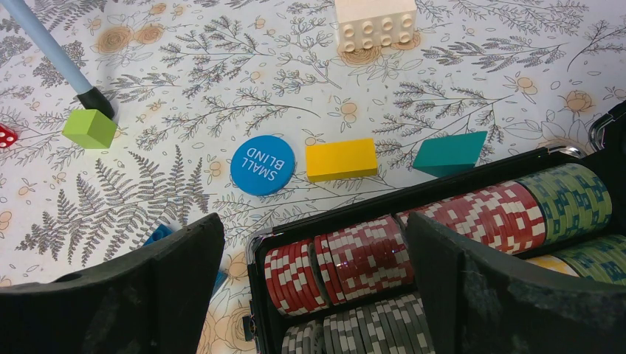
Lining my fingers up with the yellow block located at (342, 160) takes a sideways move of 19 millimetres to the right.
In the photo, the small red die located at (7, 134) is found to the left of the gripper.
The distance separating the green cube located at (90, 128) from the fingertips is 223 millimetres.
The z-distance from the camera to the yellow block located at (342, 160) is 228 millimetres.
